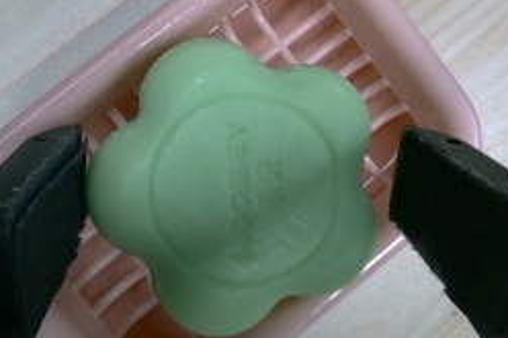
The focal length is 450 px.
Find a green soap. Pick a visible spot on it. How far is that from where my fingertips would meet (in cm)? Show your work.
Where the fingertips would meet: pixel (238, 154), depth ~ 11.4 cm
Green soap: pixel (226, 197), depth ~ 8.7 cm
Ahead = object depth - fingertip depth = 8.7 - 11.4 = -2.7 cm
Right of the fingertips ~ -0.5 cm
Down from the fingertips ~ 0.7 cm
Distance = sqrt(ahead**2 + right**2 + down**2) = sqrt((-2.7)**2 + (-0.5)**2 + 0.7**2) = 2.8 cm
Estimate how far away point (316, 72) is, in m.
0.090
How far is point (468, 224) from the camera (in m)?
0.076
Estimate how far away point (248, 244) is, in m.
0.091
